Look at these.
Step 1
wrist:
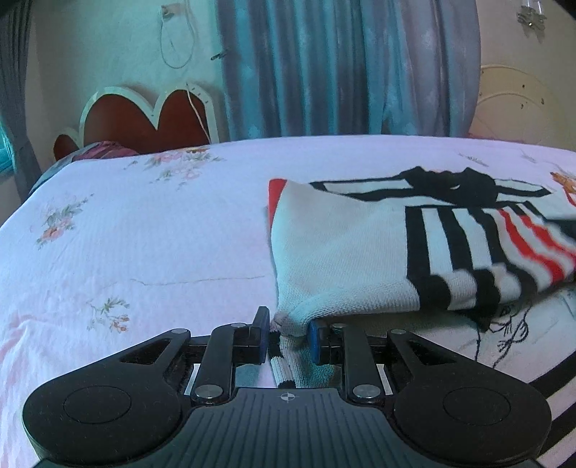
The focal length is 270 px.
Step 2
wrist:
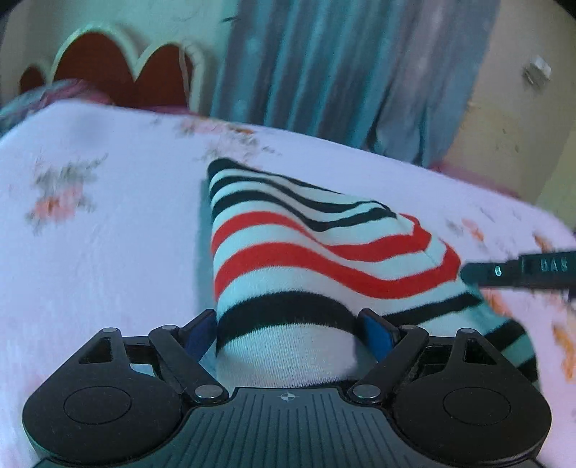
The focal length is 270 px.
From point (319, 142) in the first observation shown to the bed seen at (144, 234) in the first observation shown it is 312 millimeters.
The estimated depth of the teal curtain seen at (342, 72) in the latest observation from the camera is 1248 millimeters.
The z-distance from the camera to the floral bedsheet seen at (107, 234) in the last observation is 204 millimeters.
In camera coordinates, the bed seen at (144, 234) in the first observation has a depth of 278 millimeters.
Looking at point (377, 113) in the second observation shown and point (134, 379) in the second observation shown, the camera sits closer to point (134, 379) in the second observation shown.
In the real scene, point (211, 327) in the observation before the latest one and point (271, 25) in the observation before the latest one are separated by 1574 millimeters, point to point.
